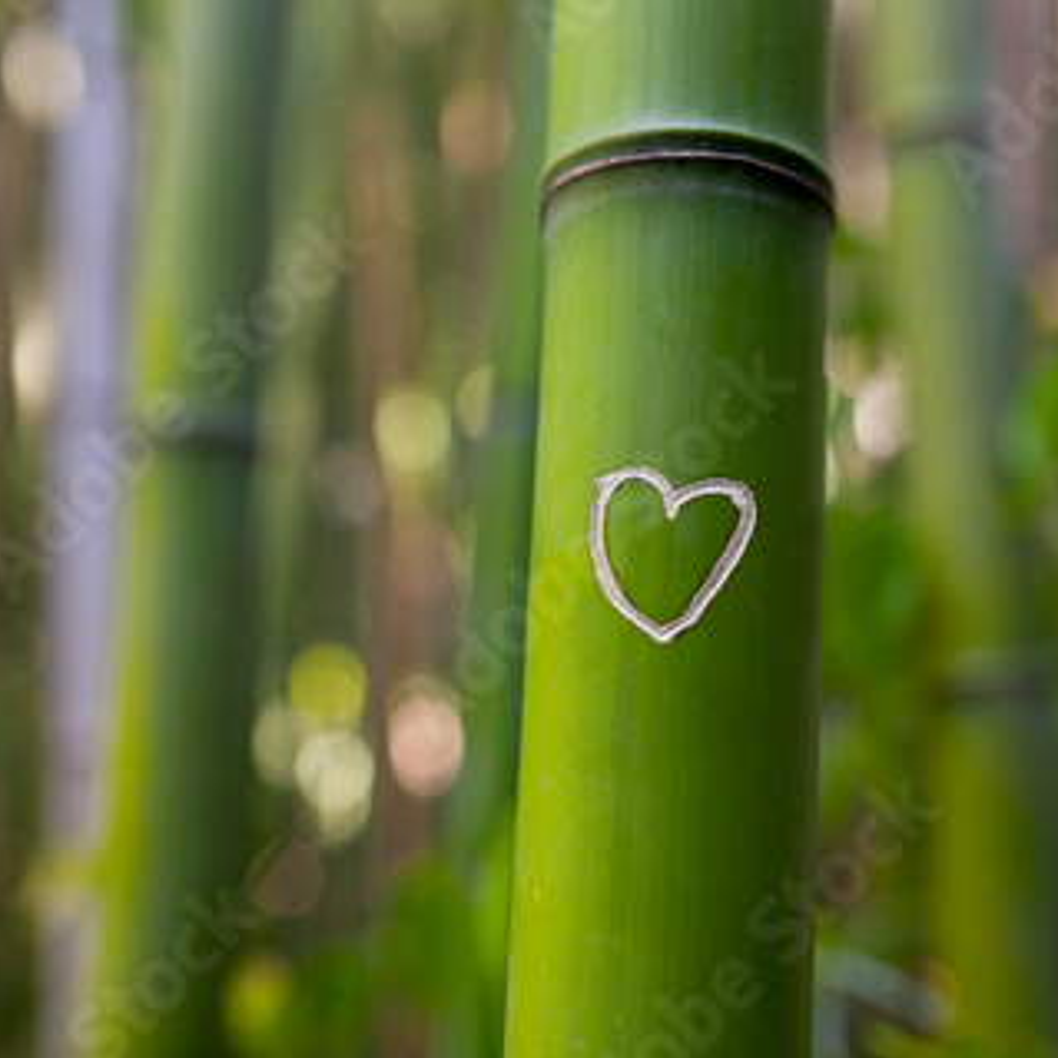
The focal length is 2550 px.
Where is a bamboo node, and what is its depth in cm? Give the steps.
Location: (691, 154)
Edges: (558, 160), (827, 174)
Size in pixels = sqrt((827 - 558)^2 + (174 - 160)^2) = 269 px
Actual size ≈ 9.8 cm
Depth = focal length * actual size / size in pixels = 2550 * 9.8 / 269 = 92.9 cm
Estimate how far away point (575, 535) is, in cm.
93.5
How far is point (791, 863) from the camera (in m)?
0.928
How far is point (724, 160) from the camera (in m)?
0.927
